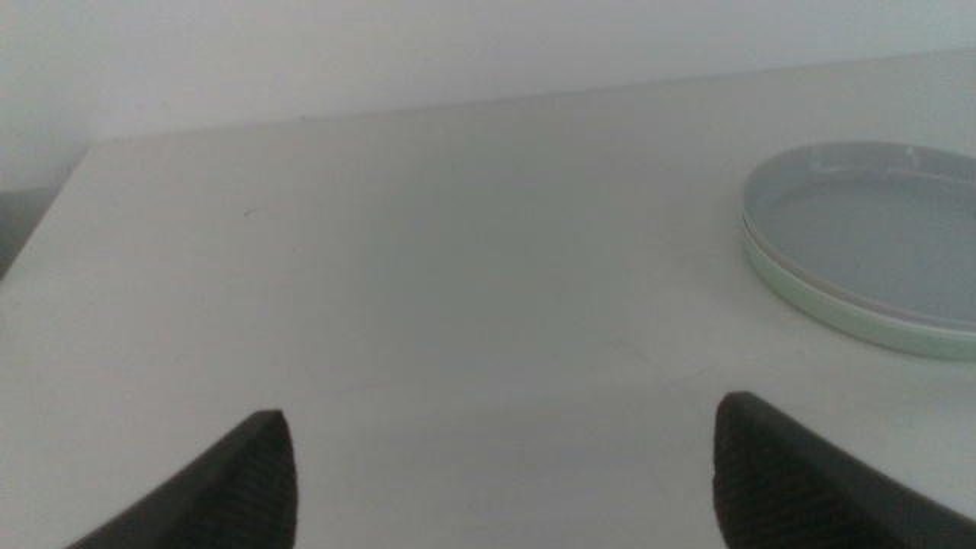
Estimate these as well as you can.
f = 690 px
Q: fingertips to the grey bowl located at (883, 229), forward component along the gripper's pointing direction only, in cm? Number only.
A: 31.7
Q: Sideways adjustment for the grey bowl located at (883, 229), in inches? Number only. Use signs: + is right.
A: 9.7
